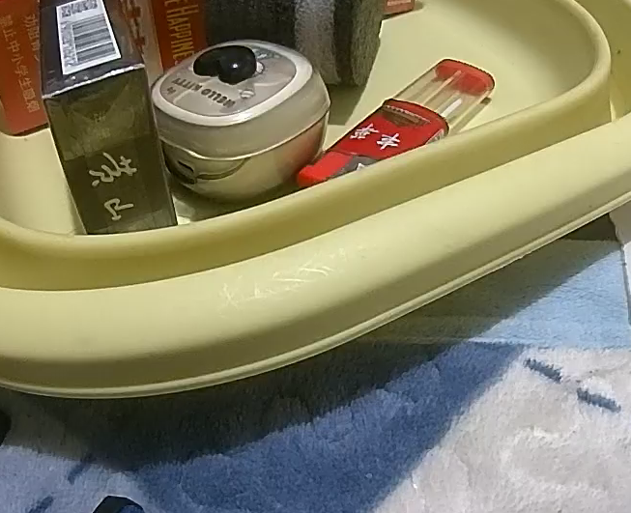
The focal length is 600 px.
> If you measured straight from the point at <619, 320> to the point at <496, 383> with a ruler, what would you get? In inches, please. Leave out the unit.
1.5
> Let me know the depth of the point at <425, 69>. In inches, please. Leave out the unit.
8.0
> Compared with the point at <41, 315>, is the point at <496, 383> closer to the camera?
nope
> Is the point at <619, 320> set back farther from the camera than the point at <442, 242>?
yep
